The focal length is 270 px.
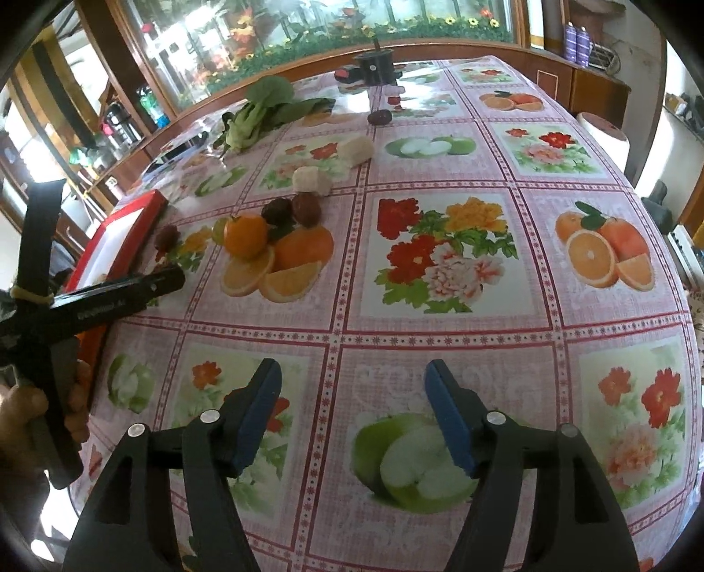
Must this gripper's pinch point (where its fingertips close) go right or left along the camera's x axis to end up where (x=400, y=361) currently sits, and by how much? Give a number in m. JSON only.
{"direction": "right", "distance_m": 0.024}

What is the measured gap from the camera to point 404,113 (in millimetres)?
270

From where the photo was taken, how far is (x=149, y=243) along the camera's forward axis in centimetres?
26.4

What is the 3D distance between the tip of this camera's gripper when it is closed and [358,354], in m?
0.011

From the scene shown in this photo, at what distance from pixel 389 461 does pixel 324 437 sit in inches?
1.35

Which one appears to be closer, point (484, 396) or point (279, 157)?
point (484, 396)

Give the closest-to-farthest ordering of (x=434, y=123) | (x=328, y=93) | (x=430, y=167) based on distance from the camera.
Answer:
(x=430, y=167), (x=434, y=123), (x=328, y=93)

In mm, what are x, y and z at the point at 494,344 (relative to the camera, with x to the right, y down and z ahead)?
(73, 26, 121)

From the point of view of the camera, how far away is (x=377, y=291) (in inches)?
6.06

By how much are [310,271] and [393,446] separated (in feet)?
0.380

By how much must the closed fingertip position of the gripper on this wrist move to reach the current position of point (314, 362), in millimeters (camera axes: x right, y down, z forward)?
(-20, 0, 12)

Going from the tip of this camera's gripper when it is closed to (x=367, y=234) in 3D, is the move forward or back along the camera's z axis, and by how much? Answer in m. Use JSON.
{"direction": "forward", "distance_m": 0.049}

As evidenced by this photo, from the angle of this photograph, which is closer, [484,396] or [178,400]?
[484,396]

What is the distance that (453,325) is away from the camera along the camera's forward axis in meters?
0.132

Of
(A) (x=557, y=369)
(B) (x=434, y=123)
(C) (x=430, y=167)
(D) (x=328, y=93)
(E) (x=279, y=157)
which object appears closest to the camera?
(A) (x=557, y=369)

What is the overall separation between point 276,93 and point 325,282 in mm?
378

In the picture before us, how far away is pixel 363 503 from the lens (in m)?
0.097

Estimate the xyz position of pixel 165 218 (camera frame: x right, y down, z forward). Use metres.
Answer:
(-0.242, -0.098, 0.285)

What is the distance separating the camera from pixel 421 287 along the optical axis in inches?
5.83

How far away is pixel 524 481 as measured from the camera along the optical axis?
3.19 inches

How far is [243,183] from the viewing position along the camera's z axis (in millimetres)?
260

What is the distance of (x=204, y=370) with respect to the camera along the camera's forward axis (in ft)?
0.507

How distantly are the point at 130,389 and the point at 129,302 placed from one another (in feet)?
0.308

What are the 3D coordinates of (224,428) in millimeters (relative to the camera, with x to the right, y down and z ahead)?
(-39, 41, 69)

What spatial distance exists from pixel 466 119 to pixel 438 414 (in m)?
0.293

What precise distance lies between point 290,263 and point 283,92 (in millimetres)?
356

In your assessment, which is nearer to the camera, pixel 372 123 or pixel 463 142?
pixel 463 142
